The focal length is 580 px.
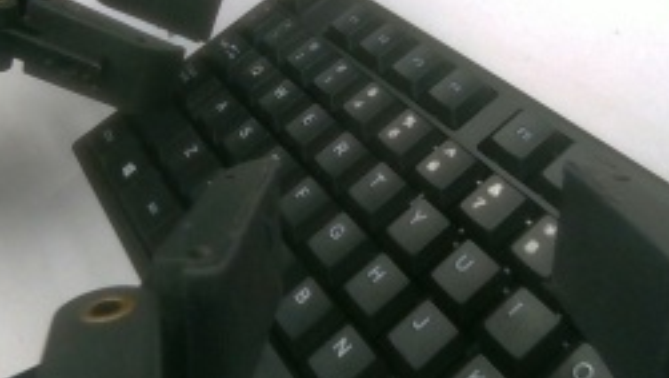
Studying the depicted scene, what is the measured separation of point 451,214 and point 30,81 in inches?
9.41

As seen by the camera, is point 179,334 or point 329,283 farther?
point 329,283

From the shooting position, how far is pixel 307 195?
17.8cm

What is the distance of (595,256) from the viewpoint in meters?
0.08

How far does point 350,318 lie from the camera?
0.515 feet

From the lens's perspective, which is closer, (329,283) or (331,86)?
(329,283)

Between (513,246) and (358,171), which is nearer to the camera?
(513,246)

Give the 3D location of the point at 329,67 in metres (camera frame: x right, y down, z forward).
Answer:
(-0.002, -0.043, 0.206)

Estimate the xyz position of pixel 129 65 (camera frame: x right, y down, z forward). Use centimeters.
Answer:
(-5.8, -3.5, 16.7)

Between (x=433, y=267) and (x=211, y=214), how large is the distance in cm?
8.5

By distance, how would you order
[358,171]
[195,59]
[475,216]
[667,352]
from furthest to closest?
1. [195,59]
2. [358,171]
3. [475,216]
4. [667,352]

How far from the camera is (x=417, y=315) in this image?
0.15 m

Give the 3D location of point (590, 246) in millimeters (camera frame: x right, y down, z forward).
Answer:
(39, 9, 86)

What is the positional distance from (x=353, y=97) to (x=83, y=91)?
83mm

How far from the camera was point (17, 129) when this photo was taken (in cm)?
27.9

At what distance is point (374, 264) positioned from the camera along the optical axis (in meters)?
0.16

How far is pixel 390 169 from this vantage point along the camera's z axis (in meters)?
0.17

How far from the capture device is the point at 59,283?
0.713ft

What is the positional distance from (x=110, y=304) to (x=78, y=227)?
17.4 centimetres

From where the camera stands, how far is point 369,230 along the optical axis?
16.9 centimetres

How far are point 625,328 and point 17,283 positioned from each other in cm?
21.5

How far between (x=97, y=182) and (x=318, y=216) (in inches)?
3.77

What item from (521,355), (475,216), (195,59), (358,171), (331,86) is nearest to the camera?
(521,355)
